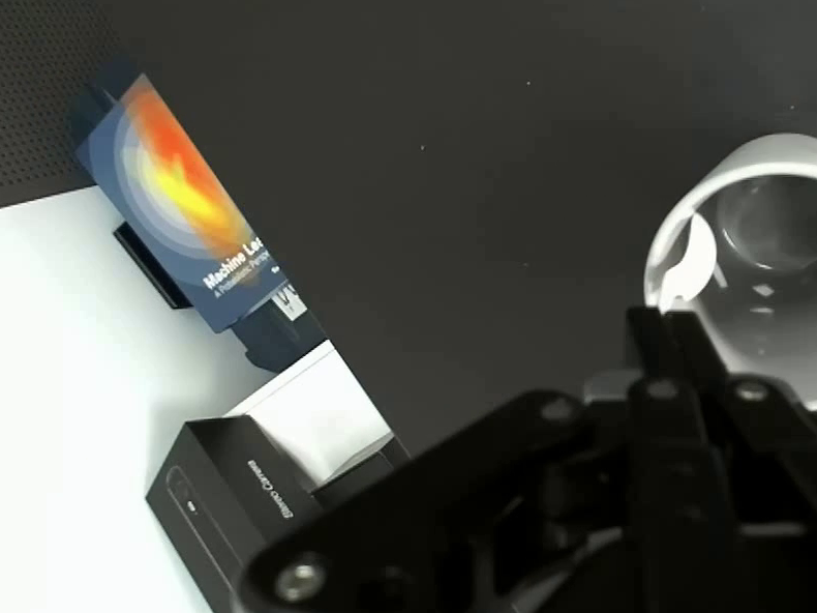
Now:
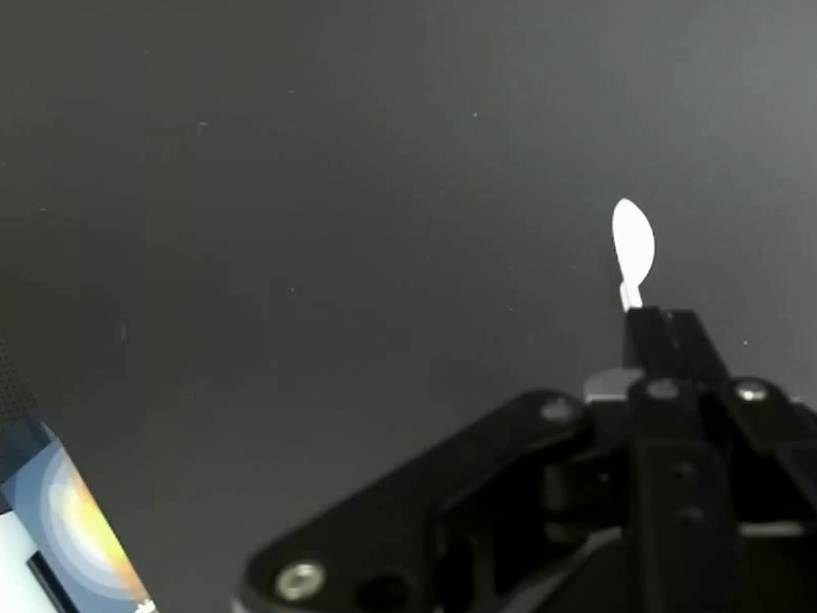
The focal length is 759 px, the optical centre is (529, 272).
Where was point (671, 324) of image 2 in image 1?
on the gripper
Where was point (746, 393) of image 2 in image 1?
on the gripper
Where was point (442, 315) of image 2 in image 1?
out of view
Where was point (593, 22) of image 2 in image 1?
out of view
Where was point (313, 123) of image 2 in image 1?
out of view
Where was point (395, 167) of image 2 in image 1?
out of view
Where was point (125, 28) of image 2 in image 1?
out of view
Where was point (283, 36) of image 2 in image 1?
out of view
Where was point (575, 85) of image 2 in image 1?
out of view
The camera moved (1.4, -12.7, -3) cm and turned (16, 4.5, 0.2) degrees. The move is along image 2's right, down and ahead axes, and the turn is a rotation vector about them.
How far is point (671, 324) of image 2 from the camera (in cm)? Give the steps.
In image 1: it moves with the camera, so can't triangulate
Depth: about 15.9 cm
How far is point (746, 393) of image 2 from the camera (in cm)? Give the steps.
In image 1: it moves with the camera, so can't triangulate
Depth: about 12.7 cm
